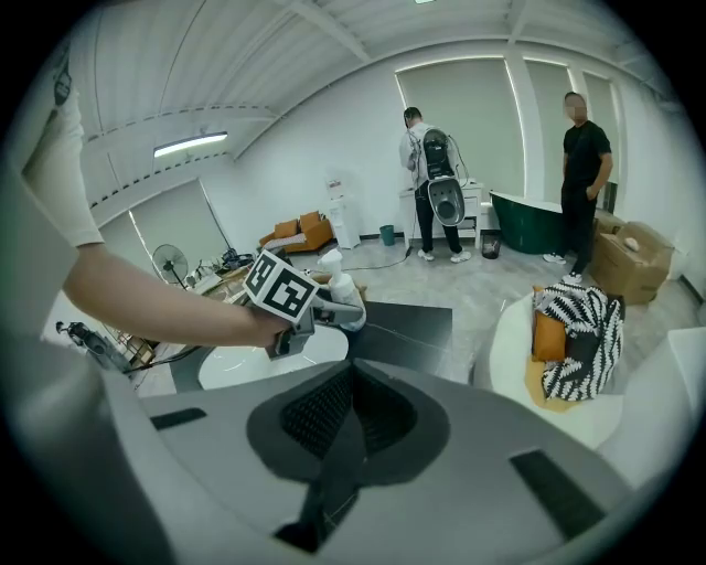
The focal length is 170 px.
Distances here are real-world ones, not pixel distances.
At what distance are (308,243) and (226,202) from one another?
8.671 feet

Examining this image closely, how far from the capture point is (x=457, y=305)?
1.216 metres

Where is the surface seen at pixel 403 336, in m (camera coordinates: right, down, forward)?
(0.095, 0.107, 0.304)

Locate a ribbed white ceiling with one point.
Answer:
(276, 55)

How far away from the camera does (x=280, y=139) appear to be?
2436mm

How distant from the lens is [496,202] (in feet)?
4.654

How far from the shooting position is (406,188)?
2208 mm

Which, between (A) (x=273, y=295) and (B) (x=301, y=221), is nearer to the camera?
(A) (x=273, y=295)

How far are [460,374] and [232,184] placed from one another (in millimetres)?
5237

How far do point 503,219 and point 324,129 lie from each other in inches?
111.49

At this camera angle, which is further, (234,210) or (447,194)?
(234,210)

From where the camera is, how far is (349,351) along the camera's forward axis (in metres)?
0.321

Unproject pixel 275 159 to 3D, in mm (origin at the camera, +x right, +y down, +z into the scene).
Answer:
(-1563, -2421, 2724)

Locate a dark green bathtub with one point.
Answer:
(528, 212)

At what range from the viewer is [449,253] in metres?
1.870

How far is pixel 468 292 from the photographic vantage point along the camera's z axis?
1.279 metres

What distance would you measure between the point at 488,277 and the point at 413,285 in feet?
2.425

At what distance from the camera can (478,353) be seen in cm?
73.3

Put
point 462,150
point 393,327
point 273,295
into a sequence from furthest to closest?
point 462,150, point 393,327, point 273,295
